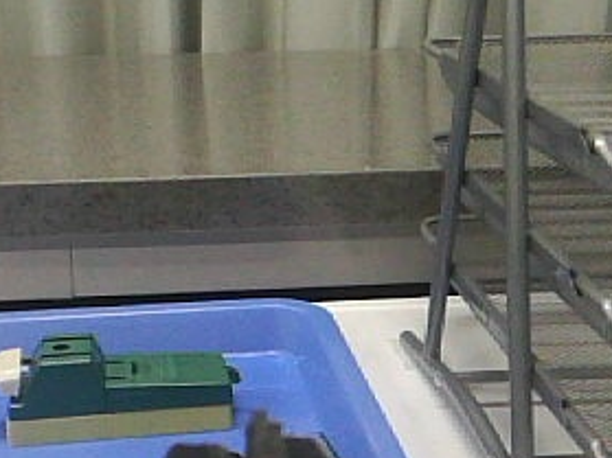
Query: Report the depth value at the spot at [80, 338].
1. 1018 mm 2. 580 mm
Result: 2
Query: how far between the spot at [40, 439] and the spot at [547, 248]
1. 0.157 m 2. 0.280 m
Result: 2
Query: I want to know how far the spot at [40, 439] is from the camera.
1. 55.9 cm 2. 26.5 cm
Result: 1
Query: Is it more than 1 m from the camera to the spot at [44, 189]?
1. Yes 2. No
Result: 2
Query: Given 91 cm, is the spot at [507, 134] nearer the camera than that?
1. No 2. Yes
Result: 2
